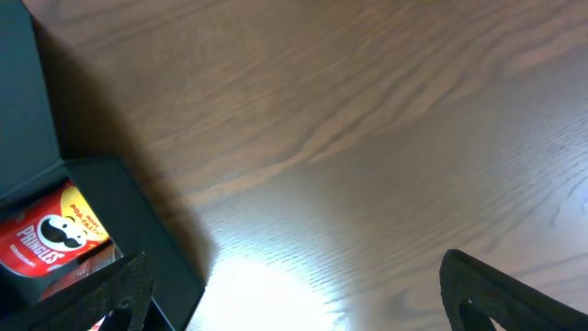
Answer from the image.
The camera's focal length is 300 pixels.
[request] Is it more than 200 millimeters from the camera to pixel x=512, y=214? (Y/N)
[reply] Y
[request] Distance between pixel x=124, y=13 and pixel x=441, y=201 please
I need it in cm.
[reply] approximately 39.7 centimeters
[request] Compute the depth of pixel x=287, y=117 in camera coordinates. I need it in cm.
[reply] approximately 32.1 centimeters
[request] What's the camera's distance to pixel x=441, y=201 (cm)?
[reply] approximately 33.5 centimeters
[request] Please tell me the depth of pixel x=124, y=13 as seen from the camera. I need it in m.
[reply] approximately 0.306 meters
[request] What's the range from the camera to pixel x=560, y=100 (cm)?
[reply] approximately 32.3 centimeters
